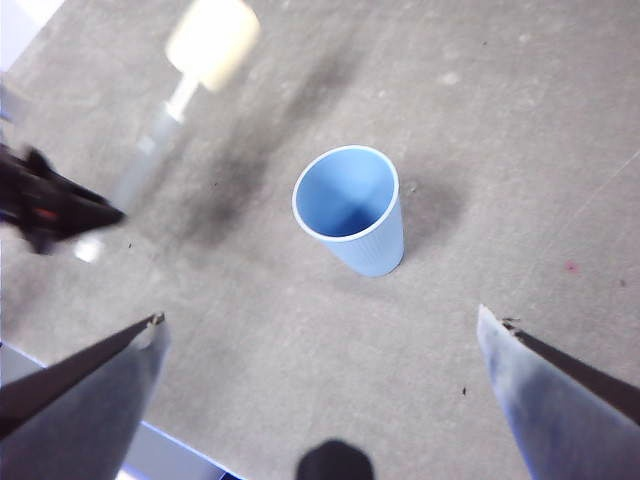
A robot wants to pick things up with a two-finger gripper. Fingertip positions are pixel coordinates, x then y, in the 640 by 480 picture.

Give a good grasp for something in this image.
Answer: [[302, 235], [404, 183]]

